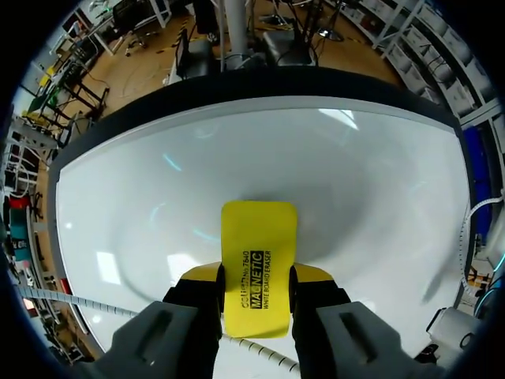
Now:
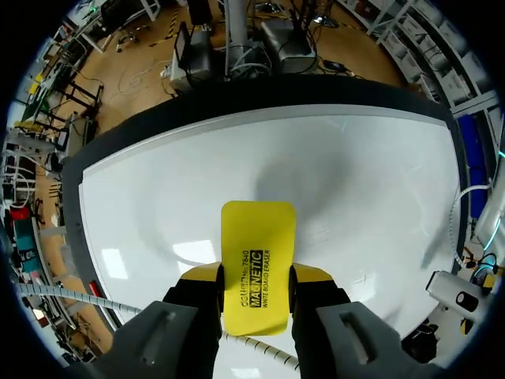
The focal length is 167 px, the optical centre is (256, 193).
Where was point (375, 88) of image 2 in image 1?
[376, 82]
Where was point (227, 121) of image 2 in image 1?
[174, 120]
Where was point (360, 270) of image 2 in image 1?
hidden
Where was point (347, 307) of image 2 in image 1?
on the gripper
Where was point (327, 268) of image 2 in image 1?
hidden
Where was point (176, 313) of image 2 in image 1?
on the gripper
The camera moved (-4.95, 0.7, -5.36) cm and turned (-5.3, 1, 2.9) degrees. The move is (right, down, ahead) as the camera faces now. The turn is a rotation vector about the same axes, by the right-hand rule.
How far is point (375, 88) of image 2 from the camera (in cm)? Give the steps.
Same point in image 1: (376, 82)
Lens distortion: too large to triangulate
Depth by eye ~ 18.6 cm
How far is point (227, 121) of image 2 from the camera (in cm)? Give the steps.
Same point in image 1: (174, 120)
Lens distortion: too large to triangulate
Depth by eye ~ 17.8 cm
